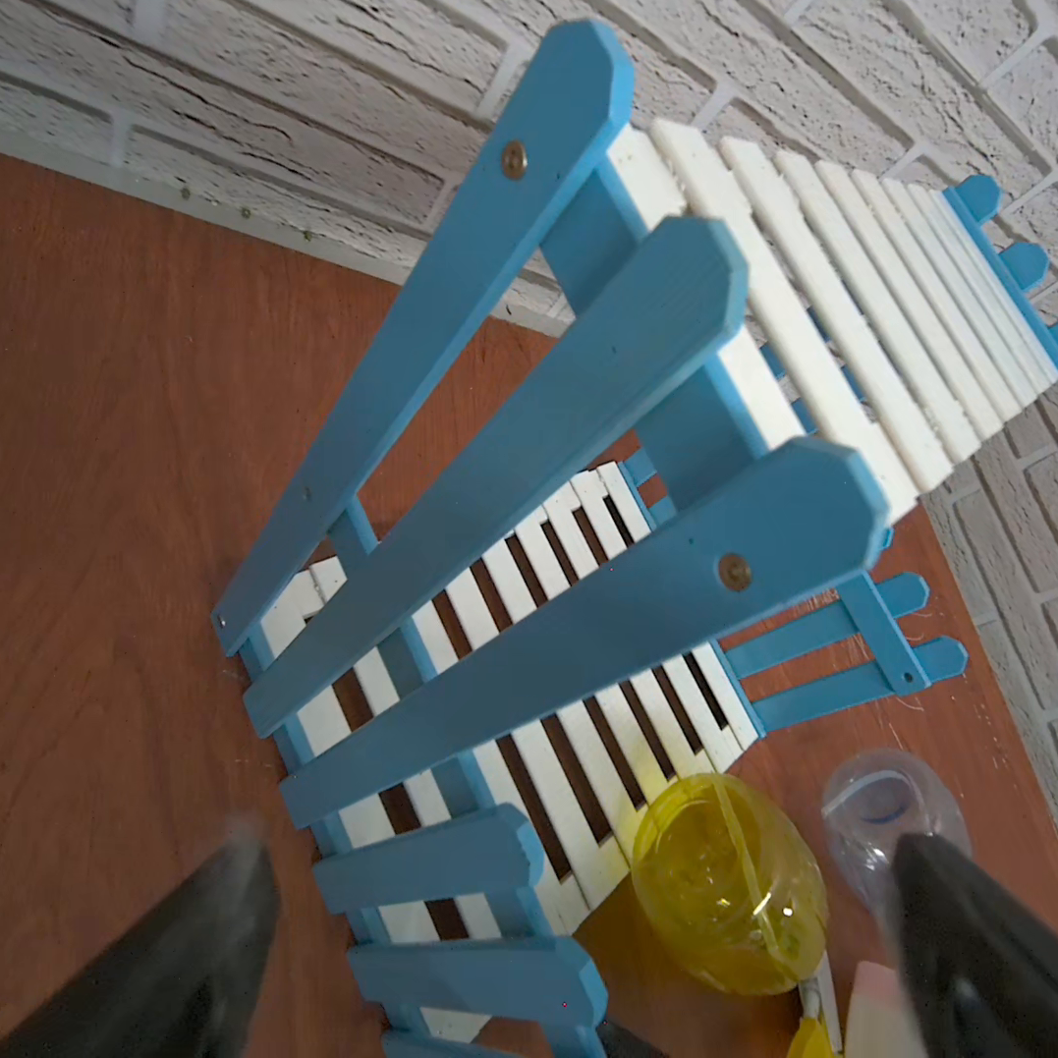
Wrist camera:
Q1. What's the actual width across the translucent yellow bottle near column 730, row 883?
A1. 8.8 centimetres

